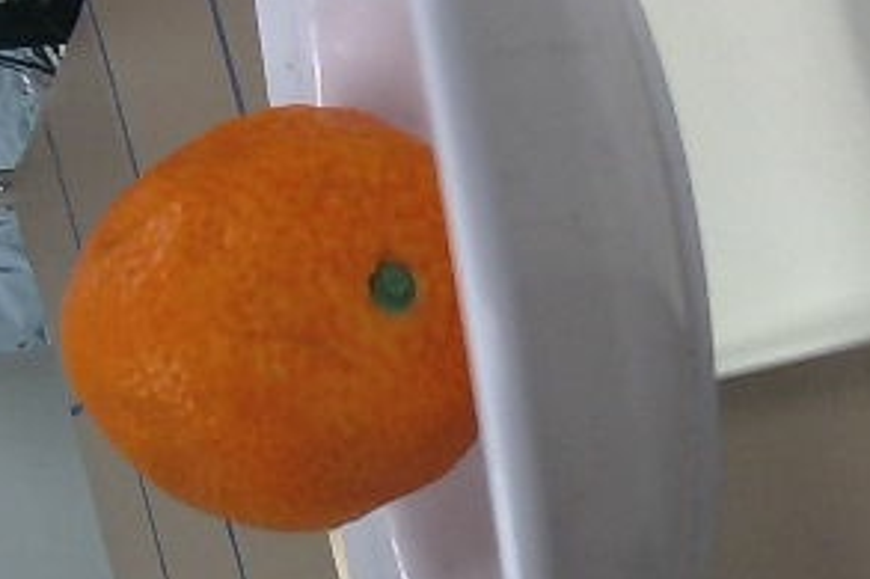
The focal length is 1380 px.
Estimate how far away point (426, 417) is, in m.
0.154
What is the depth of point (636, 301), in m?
0.131
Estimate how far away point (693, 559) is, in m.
0.146
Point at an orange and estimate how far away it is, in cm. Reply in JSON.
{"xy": [259, 328], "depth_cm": 14.8}
